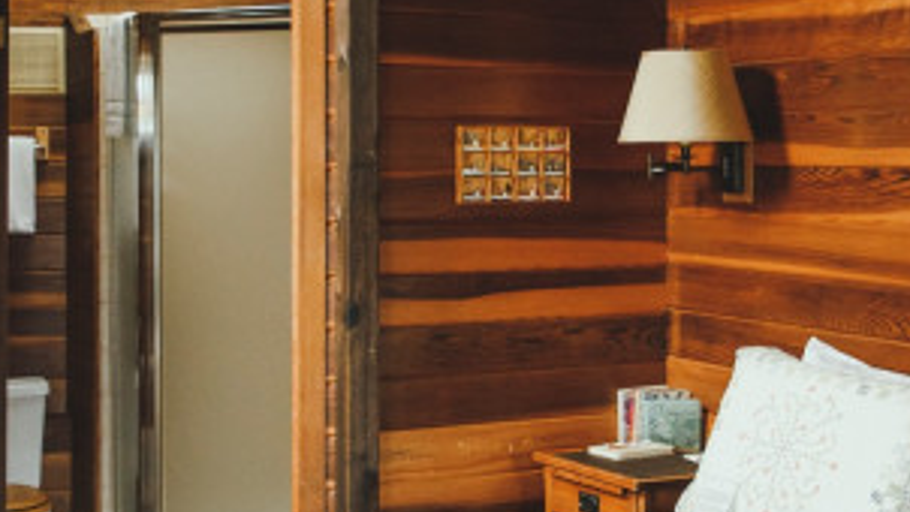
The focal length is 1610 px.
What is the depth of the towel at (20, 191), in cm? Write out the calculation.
Edge pixels: (23, 134), (21, 236)
True size ≈ 33.6 cm
Size in pixels = √((23 − 21)² + (236 − 134)²) = 102 px
Distance = focal length × true size / size in pixels = 1610 × 33.6 / 102 = 530.4 cm
